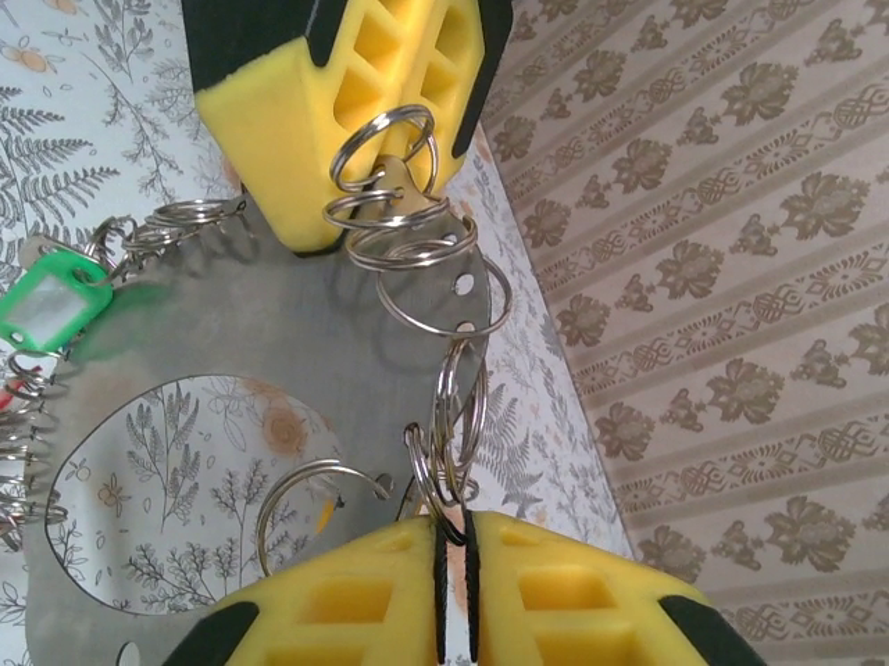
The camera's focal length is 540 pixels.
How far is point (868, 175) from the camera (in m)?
0.503
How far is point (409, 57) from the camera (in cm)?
11.0
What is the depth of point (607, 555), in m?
0.073
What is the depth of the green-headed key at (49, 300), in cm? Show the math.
Actual span ≈ 2.3 cm
Edge pixels: (23, 275), (79, 330)
Span in the image = √((79 - 23)² + (330 - 275)²) = 78 px
Depth = focal length × actual span / span in the image = 540 × 2.3 / 78 = 15.9 cm
